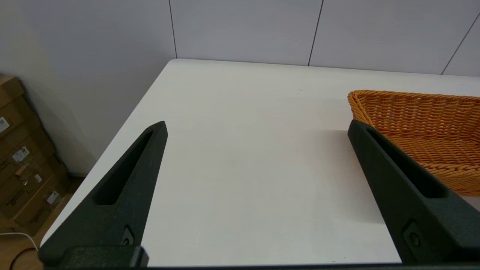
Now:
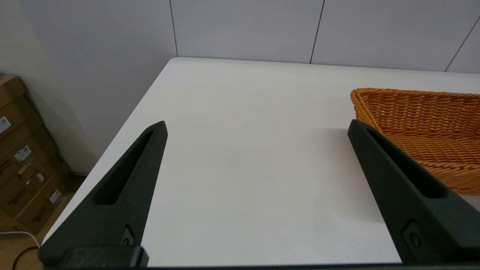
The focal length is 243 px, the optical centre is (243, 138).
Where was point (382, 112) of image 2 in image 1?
[379, 114]
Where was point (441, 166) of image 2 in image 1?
[437, 167]
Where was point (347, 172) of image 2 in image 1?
[344, 173]
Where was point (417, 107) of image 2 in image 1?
[414, 109]
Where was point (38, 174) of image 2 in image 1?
[36, 175]
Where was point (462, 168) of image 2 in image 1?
[456, 168]
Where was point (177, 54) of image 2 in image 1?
[176, 56]
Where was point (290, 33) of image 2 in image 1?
[288, 35]
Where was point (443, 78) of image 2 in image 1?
[440, 80]
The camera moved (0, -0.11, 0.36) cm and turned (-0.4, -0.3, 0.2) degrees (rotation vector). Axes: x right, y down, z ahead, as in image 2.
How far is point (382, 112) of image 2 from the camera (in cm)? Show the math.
Same point in image 1: (379, 114)
Lens distortion: small
Corrected for the turn = (379, 114) rotated by (0.4, 0.3, -0.2) degrees = (381, 112)
Shift in x = 381 - 382 = -1 px, too small to triangulate
Estimated depth ≈ 44.4 cm
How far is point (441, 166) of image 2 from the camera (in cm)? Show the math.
Same point in image 1: (437, 167)
Lens distortion: small
Corrected for the turn = (437, 167) rotated by (0.4, 0.3, -0.2) degrees = (439, 165)
Shift in x = 439 - 441 = -2 px, too small to triangulate
Estimated depth ≈ 28.2 cm
